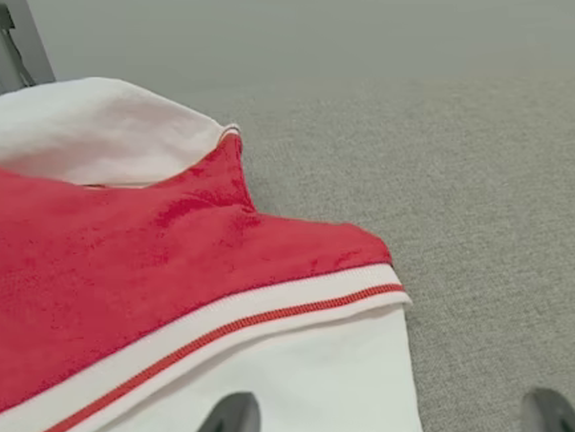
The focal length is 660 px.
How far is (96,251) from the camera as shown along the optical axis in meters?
0.228

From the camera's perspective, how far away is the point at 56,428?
0.187 meters

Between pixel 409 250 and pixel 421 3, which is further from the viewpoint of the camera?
pixel 421 3

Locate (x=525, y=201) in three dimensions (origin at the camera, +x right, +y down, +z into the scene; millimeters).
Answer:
(100, -7, 271)

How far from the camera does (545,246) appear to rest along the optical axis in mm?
243

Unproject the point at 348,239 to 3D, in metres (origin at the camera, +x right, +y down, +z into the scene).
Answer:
(0.021, 0.009, 0.232)

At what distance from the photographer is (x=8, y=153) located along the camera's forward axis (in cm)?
27.5

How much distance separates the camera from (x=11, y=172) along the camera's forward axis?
276mm

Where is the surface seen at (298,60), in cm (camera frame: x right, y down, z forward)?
(1.2, -15.7, 70.3)

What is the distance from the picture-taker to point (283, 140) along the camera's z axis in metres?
0.349

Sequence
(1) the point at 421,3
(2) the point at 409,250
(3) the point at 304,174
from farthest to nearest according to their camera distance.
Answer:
(1) the point at 421,3 > (3) the point at 304,174 > (2) the point at 409,250

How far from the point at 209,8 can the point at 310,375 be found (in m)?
0.534

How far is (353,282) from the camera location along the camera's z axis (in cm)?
21.7

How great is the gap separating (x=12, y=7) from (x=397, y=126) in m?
0.440

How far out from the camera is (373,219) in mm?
269

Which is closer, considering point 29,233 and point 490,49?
point 29,233

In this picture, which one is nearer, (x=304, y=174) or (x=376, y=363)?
(x=376, y=363)

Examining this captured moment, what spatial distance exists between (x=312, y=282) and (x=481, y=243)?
7.4cm

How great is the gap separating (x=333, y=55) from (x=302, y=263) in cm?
51.8

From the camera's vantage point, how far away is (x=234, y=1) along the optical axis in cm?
66.6

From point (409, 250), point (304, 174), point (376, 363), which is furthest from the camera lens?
point (304, 174)

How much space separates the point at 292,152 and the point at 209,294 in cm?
13.1

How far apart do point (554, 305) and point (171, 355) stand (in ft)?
0.416
